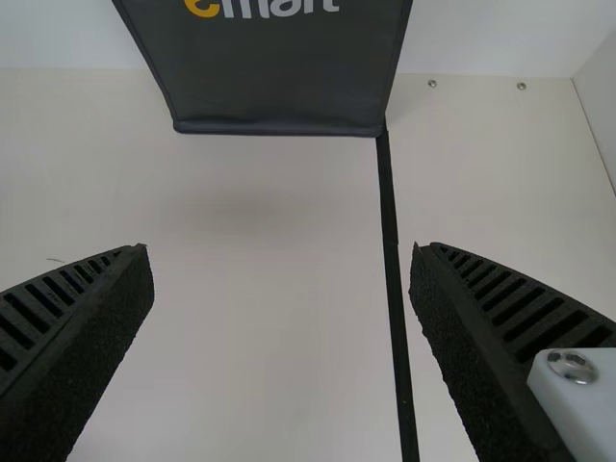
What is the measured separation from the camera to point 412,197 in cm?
49.7

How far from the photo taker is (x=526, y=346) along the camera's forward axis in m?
0.07

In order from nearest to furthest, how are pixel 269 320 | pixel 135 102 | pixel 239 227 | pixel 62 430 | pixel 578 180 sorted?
pixel 62 430, pixel 269 320, pixel 239 227, pixel 578 180, pixel 135 102

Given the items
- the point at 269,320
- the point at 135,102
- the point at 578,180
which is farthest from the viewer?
the point at 135,102

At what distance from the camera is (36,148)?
52.4 cm

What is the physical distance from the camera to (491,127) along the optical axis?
1.797 ft

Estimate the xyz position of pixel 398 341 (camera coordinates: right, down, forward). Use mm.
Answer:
(100, 123, 420)

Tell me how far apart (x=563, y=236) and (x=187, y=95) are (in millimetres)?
512

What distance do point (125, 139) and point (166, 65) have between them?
0.15m

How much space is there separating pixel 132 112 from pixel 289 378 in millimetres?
436

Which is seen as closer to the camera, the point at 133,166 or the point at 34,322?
the point at 34,322

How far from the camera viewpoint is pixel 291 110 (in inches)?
19.78

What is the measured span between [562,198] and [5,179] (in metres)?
0.75

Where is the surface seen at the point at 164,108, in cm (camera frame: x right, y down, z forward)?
(-21.4, -18.1, 55.6)

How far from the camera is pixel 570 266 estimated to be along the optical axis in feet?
1.50

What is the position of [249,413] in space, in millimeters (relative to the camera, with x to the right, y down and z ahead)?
(-61, 188, 388)

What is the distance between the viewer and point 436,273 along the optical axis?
0.10m

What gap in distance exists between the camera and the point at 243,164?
51.6 cm

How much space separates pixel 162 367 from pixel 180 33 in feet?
1.16

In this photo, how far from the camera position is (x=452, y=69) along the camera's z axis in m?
0.58

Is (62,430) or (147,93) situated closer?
(62,430)

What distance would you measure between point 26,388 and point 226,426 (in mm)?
365
